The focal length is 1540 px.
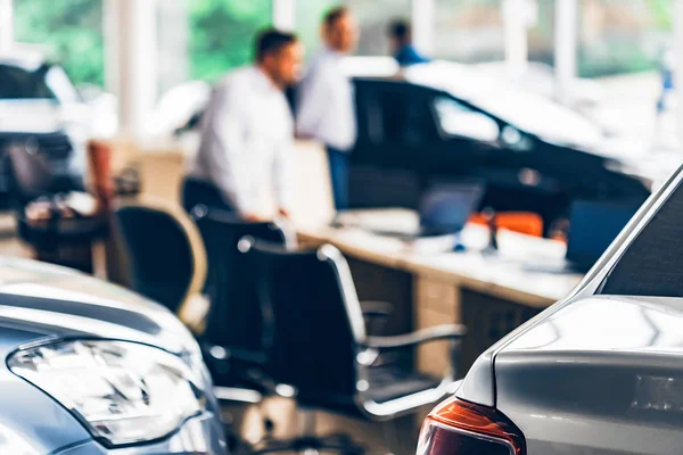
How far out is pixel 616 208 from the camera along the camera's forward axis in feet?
16.6

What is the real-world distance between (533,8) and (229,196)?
10.4 m

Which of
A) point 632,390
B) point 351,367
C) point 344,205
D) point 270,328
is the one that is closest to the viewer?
point 632,390

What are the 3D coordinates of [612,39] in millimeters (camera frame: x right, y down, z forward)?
(2912, -2021, 16547)

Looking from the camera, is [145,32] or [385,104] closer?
[385,104]

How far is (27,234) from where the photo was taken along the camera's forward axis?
9.45 metres

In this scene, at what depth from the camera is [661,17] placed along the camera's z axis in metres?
15.7

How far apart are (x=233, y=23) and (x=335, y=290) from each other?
13864 mm

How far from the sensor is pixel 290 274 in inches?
191

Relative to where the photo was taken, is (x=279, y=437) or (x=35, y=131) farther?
(x=35, y=131)

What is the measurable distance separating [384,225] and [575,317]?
5.04 metres

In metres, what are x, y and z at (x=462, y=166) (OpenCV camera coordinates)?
(0.84, -0.42, 10.69)

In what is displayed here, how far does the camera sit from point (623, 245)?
2.35 metres

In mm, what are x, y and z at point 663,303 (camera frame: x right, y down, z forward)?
(443, 104, 2127)

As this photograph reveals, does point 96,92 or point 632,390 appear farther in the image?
point 96,92

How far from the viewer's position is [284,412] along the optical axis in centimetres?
680

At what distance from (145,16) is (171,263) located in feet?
38.5

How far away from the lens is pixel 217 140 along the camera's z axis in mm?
7186

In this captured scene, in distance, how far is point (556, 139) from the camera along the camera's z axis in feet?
32.8

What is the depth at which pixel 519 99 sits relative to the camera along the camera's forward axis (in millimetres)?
10669

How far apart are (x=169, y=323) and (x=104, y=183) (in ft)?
19.9

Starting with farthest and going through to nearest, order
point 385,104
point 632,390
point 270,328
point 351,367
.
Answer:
point 385,104 > point 270,328 > point 351,367 > point 632,390

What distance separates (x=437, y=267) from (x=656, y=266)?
3315 millimetres
